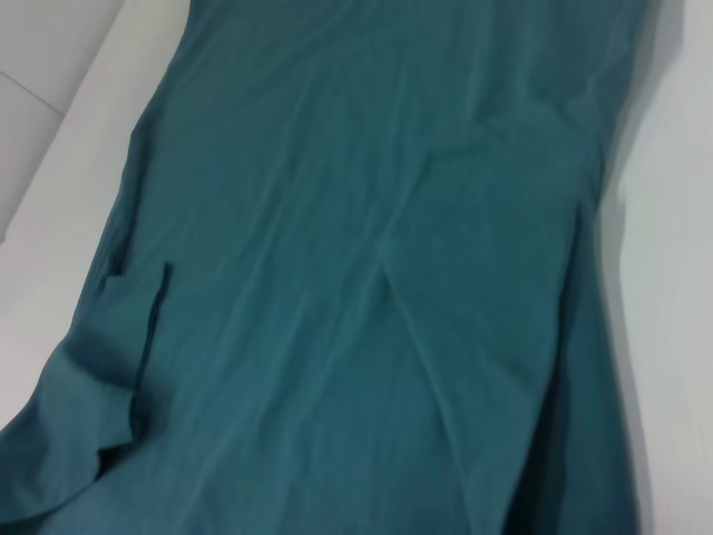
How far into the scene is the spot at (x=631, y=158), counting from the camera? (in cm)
28.1
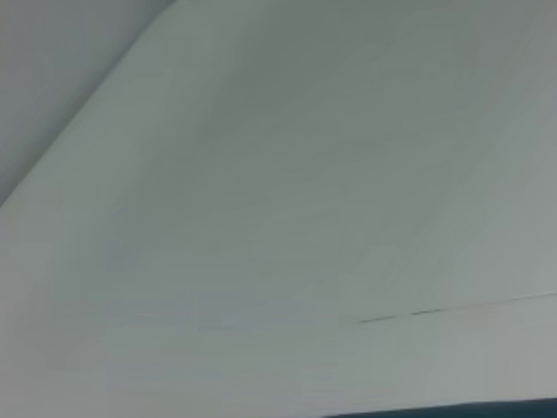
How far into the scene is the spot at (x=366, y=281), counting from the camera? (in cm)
56.2
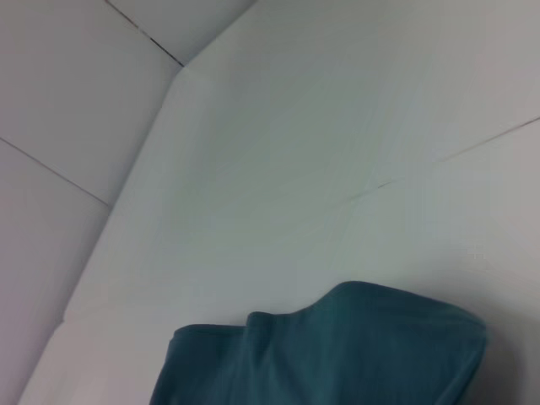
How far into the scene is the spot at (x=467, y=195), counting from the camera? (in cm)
31.7
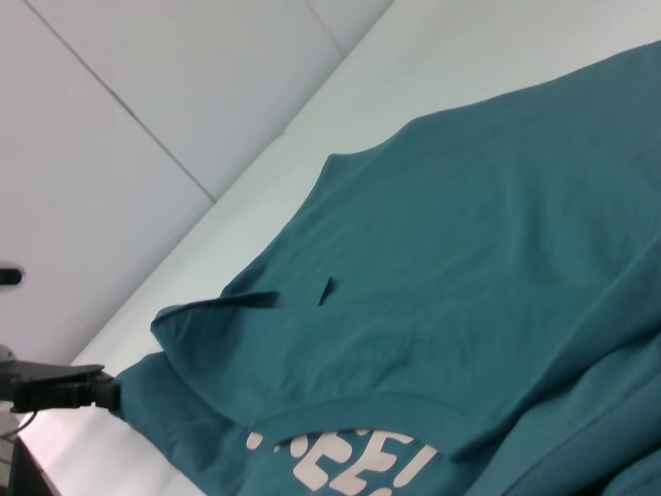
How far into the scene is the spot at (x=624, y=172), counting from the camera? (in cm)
39.5
